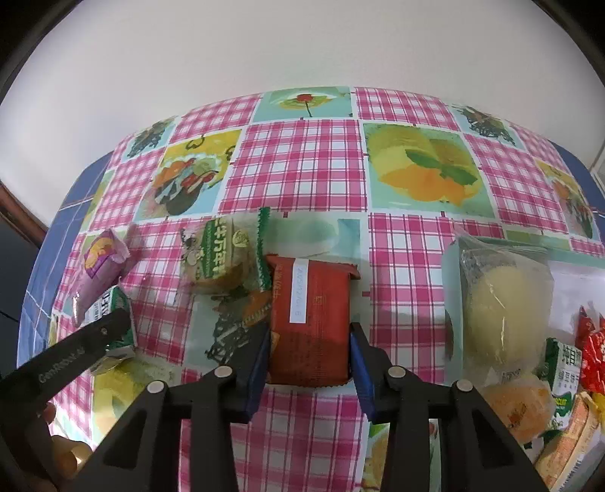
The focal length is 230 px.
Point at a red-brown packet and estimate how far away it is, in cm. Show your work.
Location: (309, 356)
Edge pixels: (270, 319), (348, 326)
Span in the image = sqrt((348 - 270)^2 + (326 - 319)^2) = 78 px
True span ≈ 3.9 cm
Distance = focal length * true span / span in the image = 230 * 3.9 / 78 = 11.5 cm
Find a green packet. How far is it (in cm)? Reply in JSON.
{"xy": [118, 351], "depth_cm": 11.7}
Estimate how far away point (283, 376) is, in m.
0.103
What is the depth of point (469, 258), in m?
0.106
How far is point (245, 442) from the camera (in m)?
0.109
